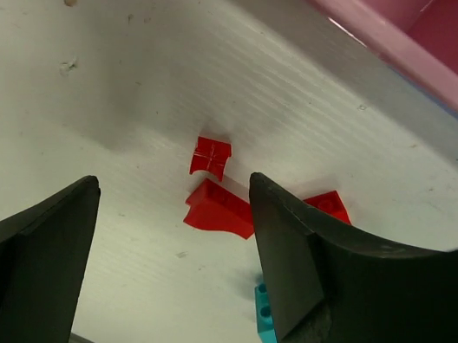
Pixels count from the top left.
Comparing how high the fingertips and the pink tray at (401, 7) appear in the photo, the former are lower.
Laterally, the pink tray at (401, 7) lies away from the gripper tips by 0.084 m to the right.
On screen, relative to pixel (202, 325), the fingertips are higher.
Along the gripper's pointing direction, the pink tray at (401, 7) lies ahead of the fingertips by 0.035 m.
